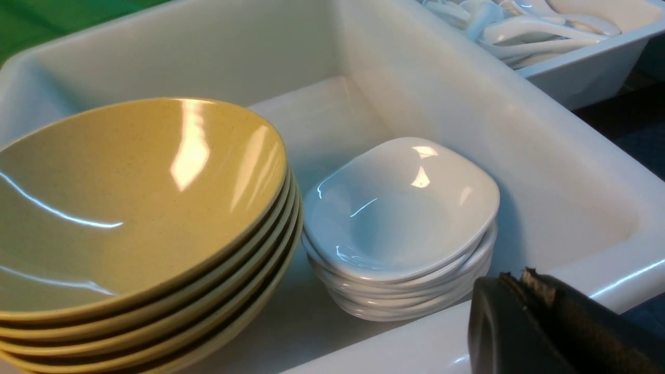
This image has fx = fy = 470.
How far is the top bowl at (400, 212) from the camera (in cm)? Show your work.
True span ≈ 12.5 cm
Edge pixels: (320, 254), (479, 169)
Span in pixels = √((479 − 320)² + (254 − 169)²) = 180 px
Distance = focal length × true span / span in pixels = 470 × 12.5 / 180 = 32.6 cm
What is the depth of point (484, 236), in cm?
30.4
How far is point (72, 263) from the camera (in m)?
0.310
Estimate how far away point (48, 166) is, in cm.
33.0
